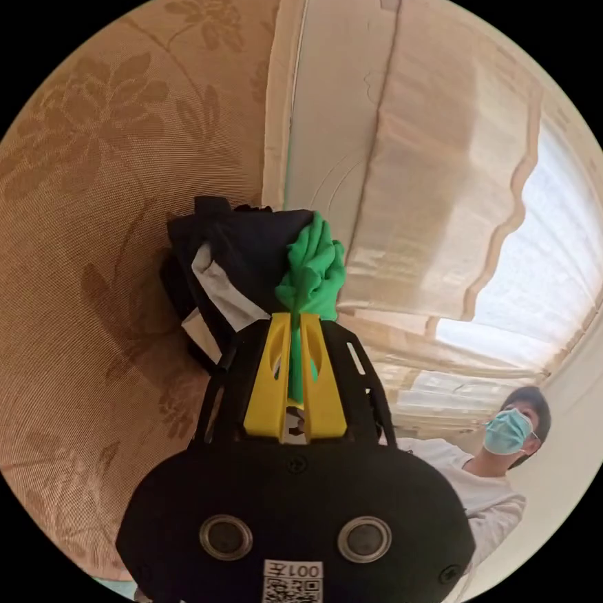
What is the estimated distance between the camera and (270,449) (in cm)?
4.7

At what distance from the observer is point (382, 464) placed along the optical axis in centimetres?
4.2

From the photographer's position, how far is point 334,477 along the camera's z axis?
4.0cm

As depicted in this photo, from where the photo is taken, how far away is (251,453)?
0.046 metres

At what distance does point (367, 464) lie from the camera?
0.043 meters

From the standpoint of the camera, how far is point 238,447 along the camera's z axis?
0.047 metres

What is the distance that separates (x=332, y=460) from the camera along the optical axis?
4.4 centimetres

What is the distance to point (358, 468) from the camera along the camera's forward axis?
0.137 feet

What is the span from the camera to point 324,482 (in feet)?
0.128
